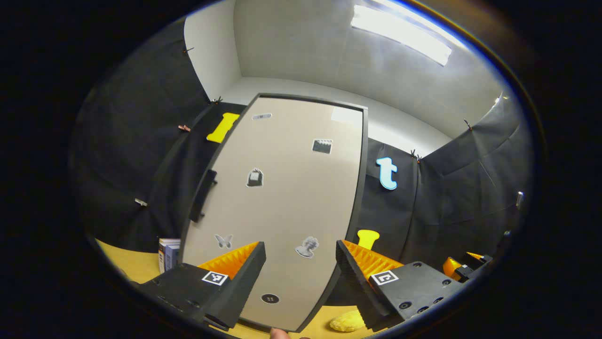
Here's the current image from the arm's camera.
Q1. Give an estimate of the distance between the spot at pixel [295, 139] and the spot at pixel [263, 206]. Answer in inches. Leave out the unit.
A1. 8.0

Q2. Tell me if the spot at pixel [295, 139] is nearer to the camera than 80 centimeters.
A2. Yes

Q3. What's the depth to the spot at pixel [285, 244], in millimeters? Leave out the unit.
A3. 268

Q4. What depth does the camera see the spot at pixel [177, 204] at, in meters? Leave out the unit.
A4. 0.710

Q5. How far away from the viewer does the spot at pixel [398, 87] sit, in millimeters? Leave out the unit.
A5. 1138

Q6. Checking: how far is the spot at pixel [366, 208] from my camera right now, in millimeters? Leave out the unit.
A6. 821

